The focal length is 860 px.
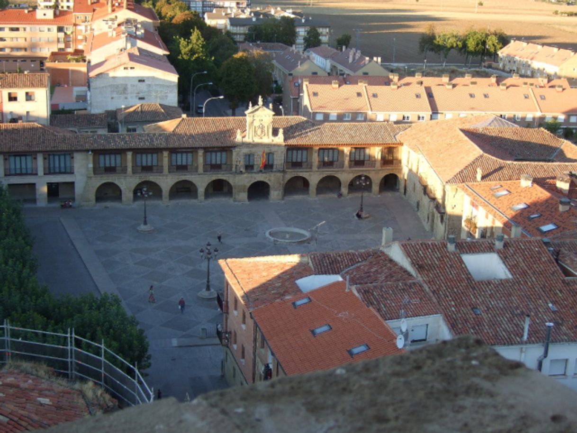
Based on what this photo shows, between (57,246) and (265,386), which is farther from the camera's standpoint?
(57,246)

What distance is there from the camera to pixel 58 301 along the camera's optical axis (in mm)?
36812

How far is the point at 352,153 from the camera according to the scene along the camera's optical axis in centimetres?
7094

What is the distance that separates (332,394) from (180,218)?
54.5 meters

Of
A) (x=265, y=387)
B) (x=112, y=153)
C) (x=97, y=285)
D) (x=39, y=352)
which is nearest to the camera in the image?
(x=265, y=387)

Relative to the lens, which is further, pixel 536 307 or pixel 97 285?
pixel 97 285

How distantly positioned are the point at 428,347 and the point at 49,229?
52747mm

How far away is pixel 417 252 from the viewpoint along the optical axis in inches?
1443

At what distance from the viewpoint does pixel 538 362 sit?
109 ft

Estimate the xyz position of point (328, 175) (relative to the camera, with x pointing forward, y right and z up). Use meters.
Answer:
(70.94, 3.30, 3.42)

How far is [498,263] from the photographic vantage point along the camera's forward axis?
37000 millimetres

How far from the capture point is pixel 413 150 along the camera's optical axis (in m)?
67.3

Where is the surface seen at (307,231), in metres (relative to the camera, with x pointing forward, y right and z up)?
(63.03, 1.41, -1.09)

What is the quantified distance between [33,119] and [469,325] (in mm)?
51721

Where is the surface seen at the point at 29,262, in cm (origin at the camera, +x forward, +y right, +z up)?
(4394, -1322, -236)

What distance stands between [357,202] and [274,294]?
3479cm

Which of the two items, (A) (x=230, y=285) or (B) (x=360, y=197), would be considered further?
(B) (x=360, y=197)

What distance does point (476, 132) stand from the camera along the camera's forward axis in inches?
2589

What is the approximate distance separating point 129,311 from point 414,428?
1571 inches

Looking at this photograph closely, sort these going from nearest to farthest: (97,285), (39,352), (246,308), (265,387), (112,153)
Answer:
1. (265,387)
2. (39,352)
3. (246,308)
4. (97,285)
5. (112,153)

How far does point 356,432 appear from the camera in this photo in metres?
10.9

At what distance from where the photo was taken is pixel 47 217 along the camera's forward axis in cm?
6425

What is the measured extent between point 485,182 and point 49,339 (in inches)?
1257
